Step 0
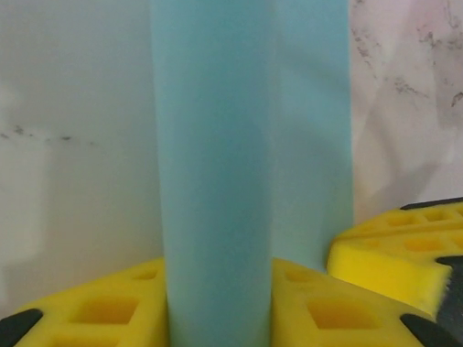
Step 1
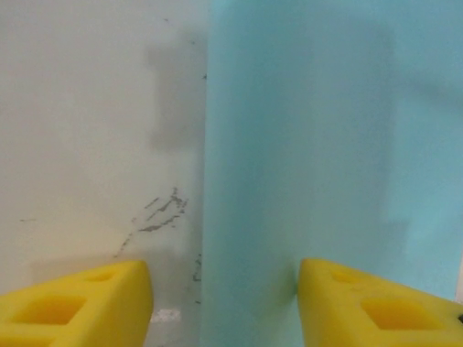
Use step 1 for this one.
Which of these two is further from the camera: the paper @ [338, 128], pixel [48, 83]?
the paper @ [338, 128]

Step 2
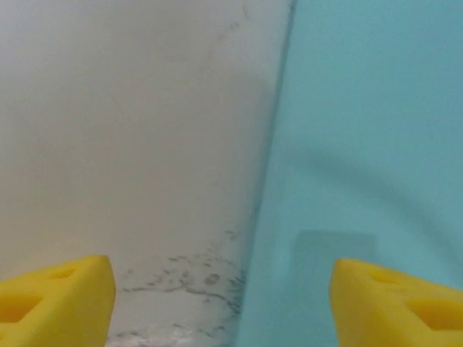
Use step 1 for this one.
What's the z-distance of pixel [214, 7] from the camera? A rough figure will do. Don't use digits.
eight centimetres

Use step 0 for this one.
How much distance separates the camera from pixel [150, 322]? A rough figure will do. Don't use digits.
six centimetres

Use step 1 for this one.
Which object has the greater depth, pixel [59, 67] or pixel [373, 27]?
pixel [373, 27]

